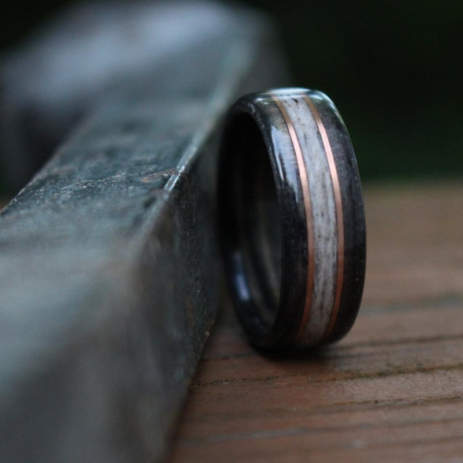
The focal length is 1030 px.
Along its longest axis, how long is the ring at column 292, row 218? (Unit: mm) 23 millimetres
please estimate depth for the ring at column 292, row 218
(Unit: mm) 88 millimetres
